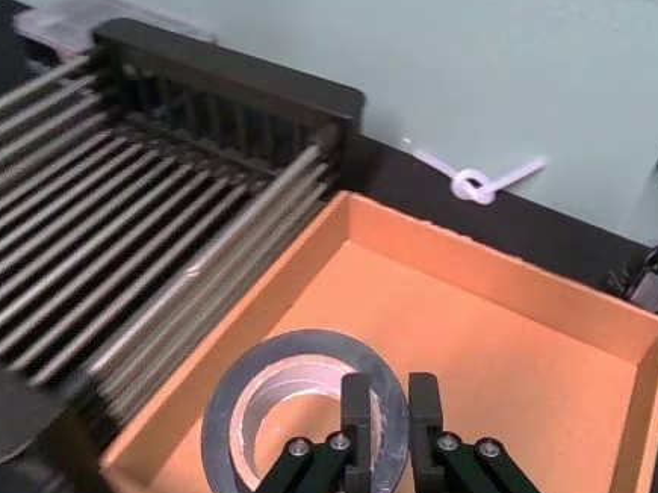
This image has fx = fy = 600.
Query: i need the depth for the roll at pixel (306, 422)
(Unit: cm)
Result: About 30.5 centimetres from the camera.
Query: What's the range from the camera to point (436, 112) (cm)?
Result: Looks like 42.2 centimetres.
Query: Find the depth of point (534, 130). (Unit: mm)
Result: Roughly 380 millimetres from the viewpoint.
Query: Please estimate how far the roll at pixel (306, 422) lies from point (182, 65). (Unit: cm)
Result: Approximately 24.2 centimetres.
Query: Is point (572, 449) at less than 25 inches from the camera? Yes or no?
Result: Yes.
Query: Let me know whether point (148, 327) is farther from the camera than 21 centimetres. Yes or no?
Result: Yes.
